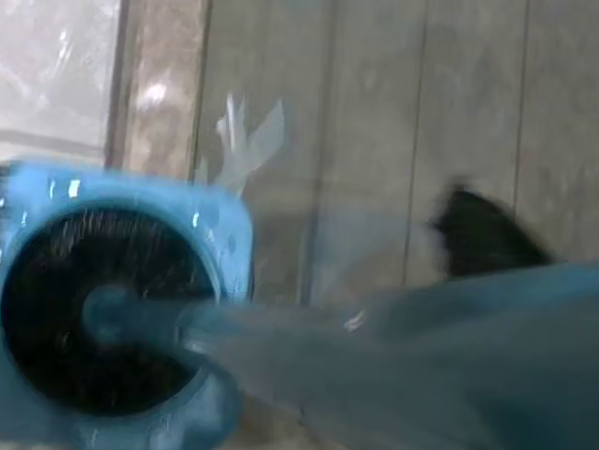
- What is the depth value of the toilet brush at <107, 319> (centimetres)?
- 22.5 centimeters
